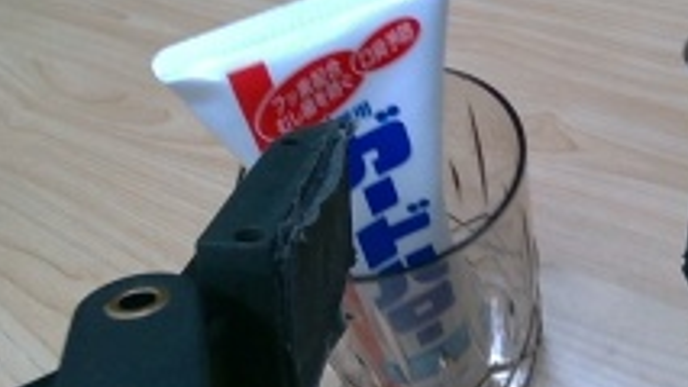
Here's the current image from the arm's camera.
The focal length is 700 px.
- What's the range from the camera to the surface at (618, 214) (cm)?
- 26.9 cm.
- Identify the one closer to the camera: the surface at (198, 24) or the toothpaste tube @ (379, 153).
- The toothpaste tube @ (379, 153).
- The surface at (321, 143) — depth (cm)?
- 10.1 cm.
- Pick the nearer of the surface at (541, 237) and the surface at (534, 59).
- The surface at (541, 237).
